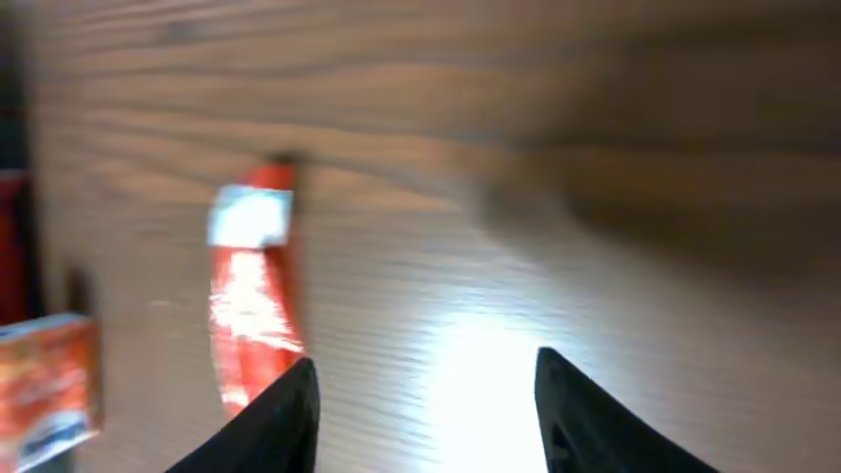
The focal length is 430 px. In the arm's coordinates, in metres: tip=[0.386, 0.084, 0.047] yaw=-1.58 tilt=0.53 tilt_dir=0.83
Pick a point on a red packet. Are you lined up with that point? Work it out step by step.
Red packet: at (258, 346)
Spot straight below the gripper: (483, 321)
Gap right in the picture ≈ -0.092 m
Gap up in the picture ≈ -0.020 m
Picture right, in the arm's axes = (cos(yaw), sin(yaw)) = (cos(-1.58), sin(-1.58)) = (-0.009, -1.000)
Picture up, in the arm's axes = (-sin(yaw), cos(yaw)) = (1.000, -0.009)
Move = gap right × picture right + gap up × picture up = -0.092 × (-0.009, -1.000) + (-0.020) × (1.000, -0.009) = (-0.019, 0.092) m
Target = tip + move = (0.386, 0.084) + (-0.019, 0.092) = (0.367, 0.176) m
Distance to move = √((-0.019)² + 0.092²) = 0.094 m
Lined up (within 0.02 m)? 0.094 ≥ 0.02, so no
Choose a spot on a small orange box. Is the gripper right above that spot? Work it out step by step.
Small orange box: at (47, 346)
Spot straight below the gripper: (483, 321)
Gap right in the picture ≈ -0.224 m
Gap up in the picture ≈ -0.036 m
Picture right, in the arm's axes = (cos(yaw), sin(yaw)) = (cos(-1.58), sin(-1.58)) = (-0.009, -1.000)
Picture up, in the arm's axes = (-sin(yaw), cos(yaw)) = (1.000, -0.009)
Move = gap right × picture right + gap up × picture up = -0.224 × (-0.009, -1.000) + (-0.036) × (1.000, -0.009) = (-0.034, 0.224) m
Target = tip + move = (0.386, 0.084) + (-0.034, 0.224) = (0.352, 0.308) m
Distance to move = √((-0.034)² + 0.224²) = 0.227 m
Lined up (within 0.02 m)? 0.227 ≥ 0.02, so no
